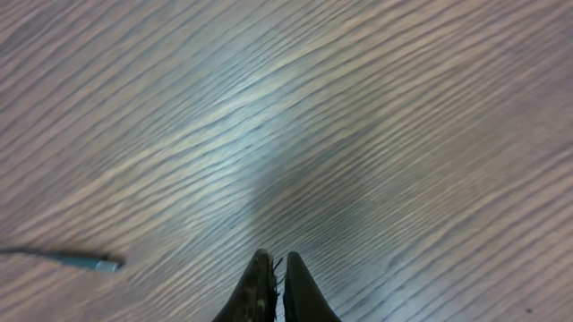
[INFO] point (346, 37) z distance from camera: 8.2 inches
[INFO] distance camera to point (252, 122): 8.3 inches
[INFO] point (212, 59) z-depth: 8.2 inches
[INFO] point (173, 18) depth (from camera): 8.1 inches
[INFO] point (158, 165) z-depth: 8.2 inches
